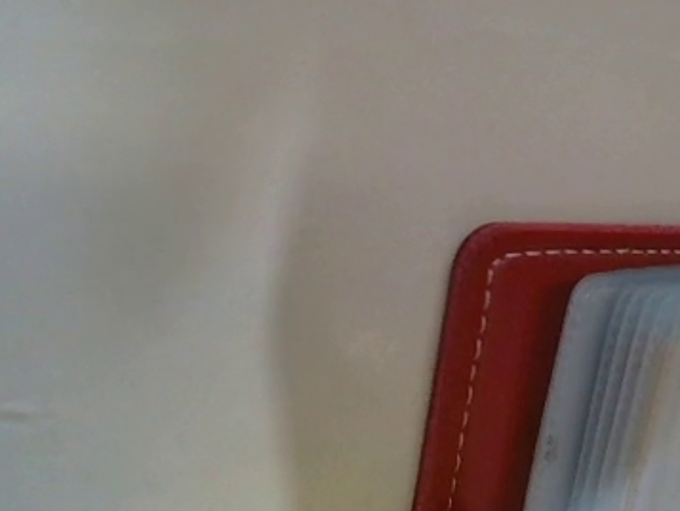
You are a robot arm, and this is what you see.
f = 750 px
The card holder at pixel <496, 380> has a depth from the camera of 0.085m.
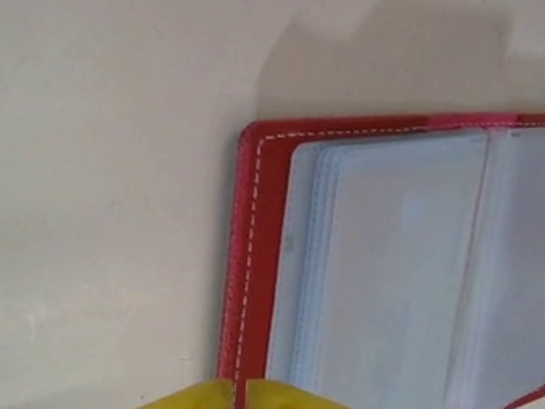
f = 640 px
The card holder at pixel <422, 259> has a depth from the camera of 0.164m.
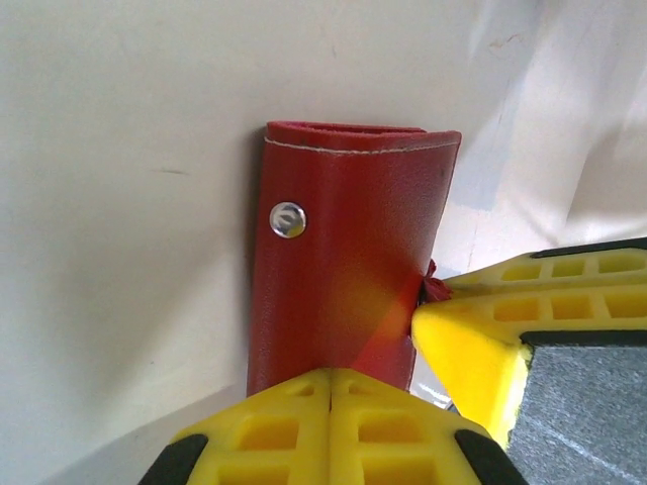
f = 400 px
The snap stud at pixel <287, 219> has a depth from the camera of 0.072m.
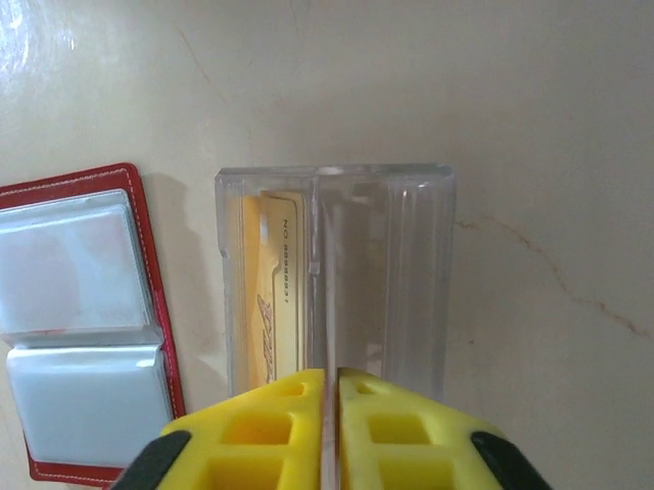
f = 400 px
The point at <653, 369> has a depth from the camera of 0.131m.
